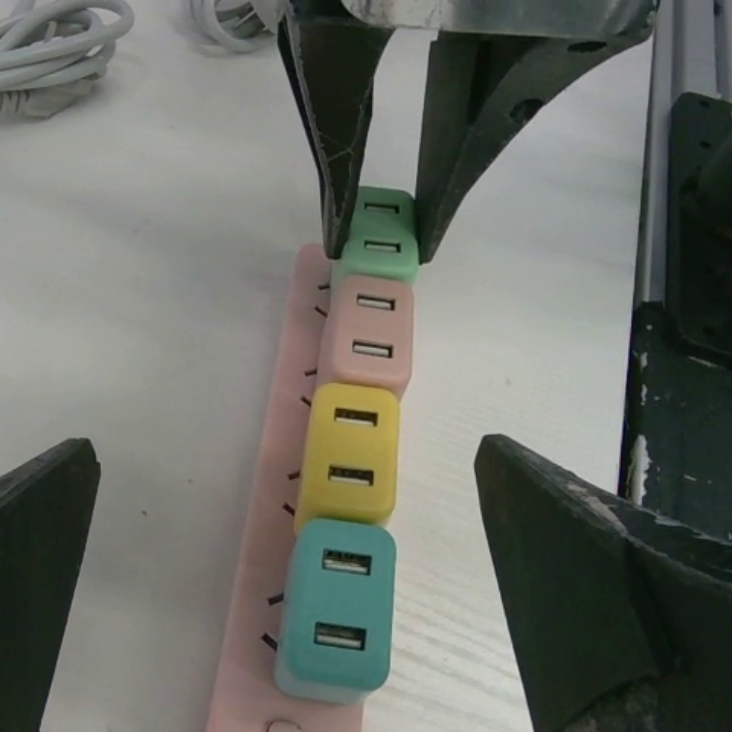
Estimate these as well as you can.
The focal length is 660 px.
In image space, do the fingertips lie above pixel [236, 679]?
yes

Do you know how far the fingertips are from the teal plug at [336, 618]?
approximately 4 centimetres

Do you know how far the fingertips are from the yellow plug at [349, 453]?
approximately 4 centimetres

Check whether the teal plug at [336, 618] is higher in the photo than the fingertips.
no

